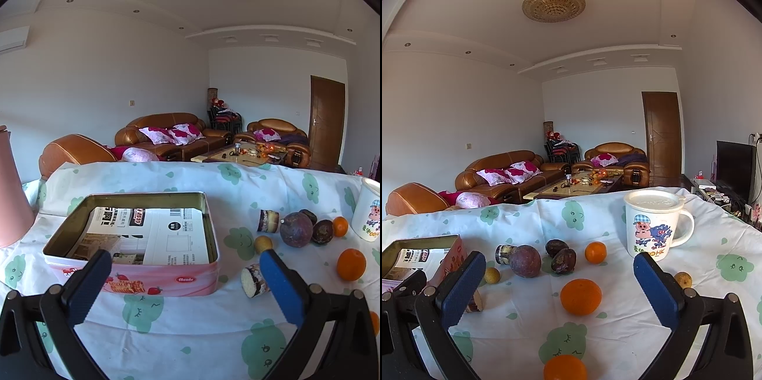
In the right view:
Euclidean the point at (507,271)–the white cartoon mug at (653,225) (inches) ... 9
the large purple passion fruit at (524,260)/the point at (534,120) farther from lens ... point at (534,120)
more distant of the white cartoon mug at (653,225) / the point at (535,123) ... point at (535,123)
the point at (494,224) range from camera (inches) ... 13
